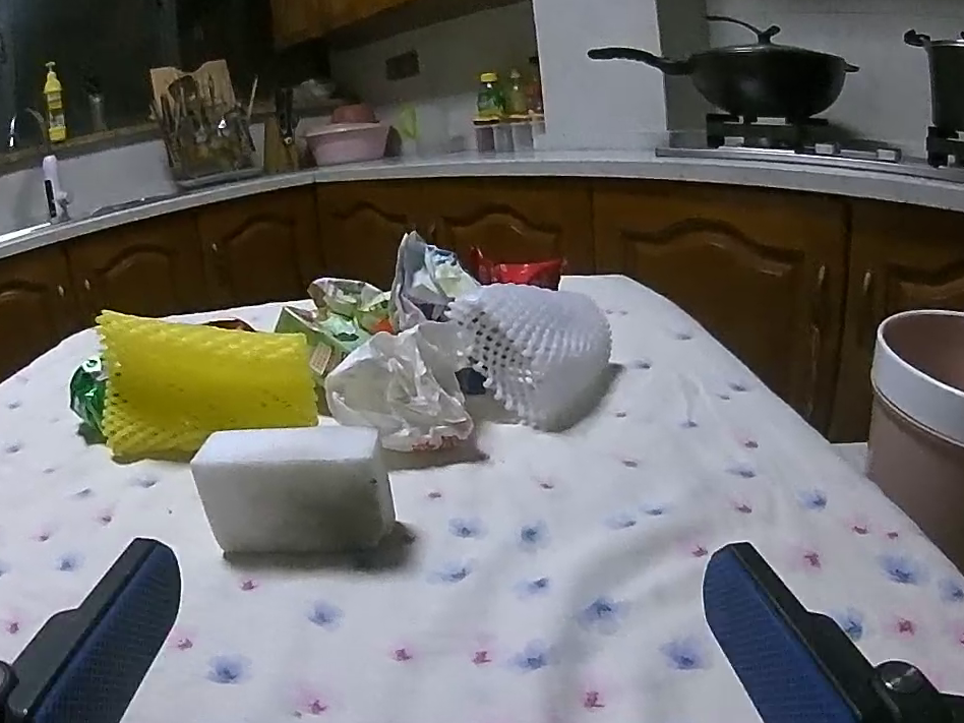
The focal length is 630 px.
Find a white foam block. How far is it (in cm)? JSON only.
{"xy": [276, 489], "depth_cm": 25.1}
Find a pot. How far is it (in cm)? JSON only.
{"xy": [750, 80], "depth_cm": 95.2}
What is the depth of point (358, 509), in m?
0.25
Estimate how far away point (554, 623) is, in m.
0.21
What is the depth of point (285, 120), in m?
1.96
